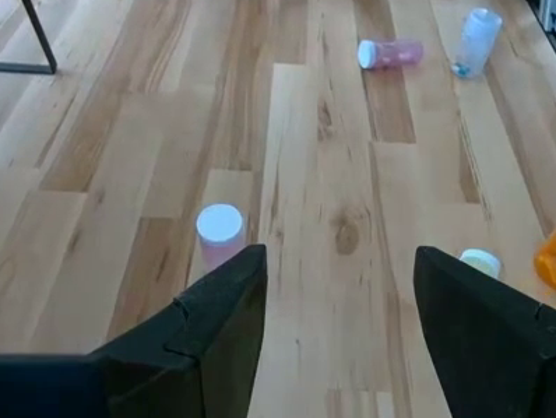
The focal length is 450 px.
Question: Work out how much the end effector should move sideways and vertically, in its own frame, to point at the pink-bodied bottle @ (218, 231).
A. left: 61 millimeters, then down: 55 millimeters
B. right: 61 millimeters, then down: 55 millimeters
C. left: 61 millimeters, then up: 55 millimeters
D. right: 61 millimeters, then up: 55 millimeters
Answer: A

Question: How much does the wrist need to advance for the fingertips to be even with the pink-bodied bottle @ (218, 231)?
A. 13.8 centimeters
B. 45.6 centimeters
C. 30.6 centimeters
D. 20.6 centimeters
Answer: A

